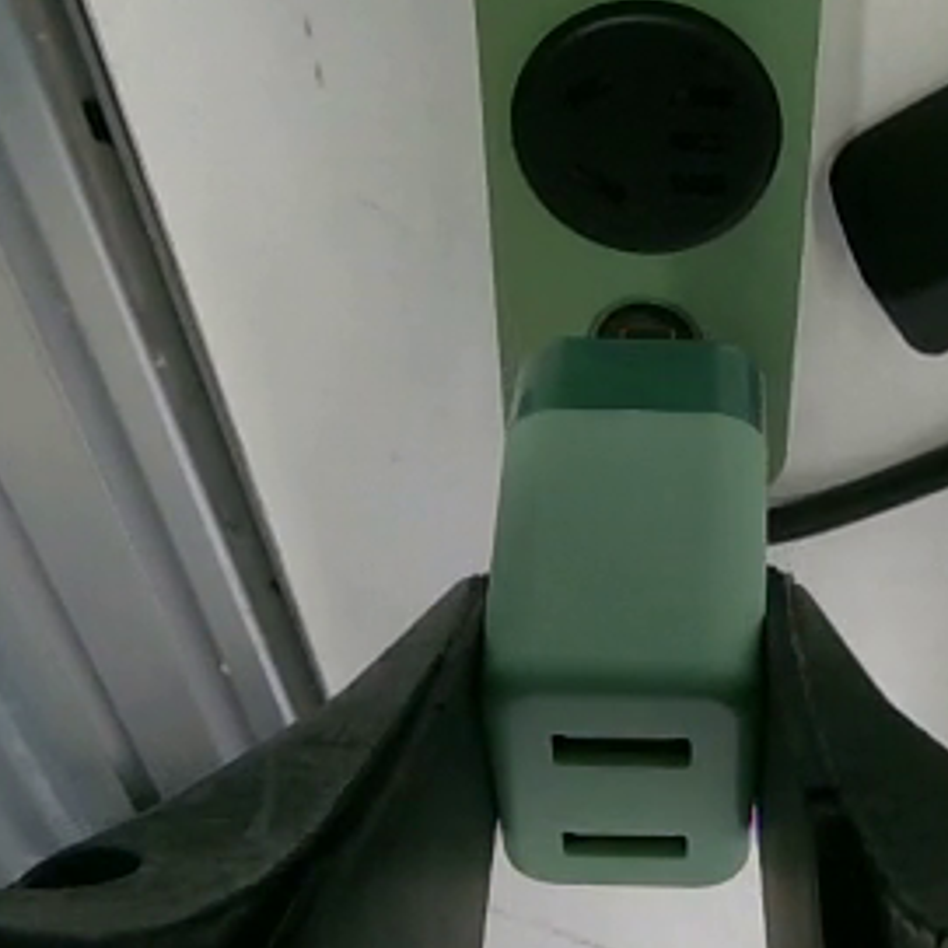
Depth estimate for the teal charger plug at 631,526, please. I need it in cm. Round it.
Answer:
13
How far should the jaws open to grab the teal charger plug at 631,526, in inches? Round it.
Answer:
1
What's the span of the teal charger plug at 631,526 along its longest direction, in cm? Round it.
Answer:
5
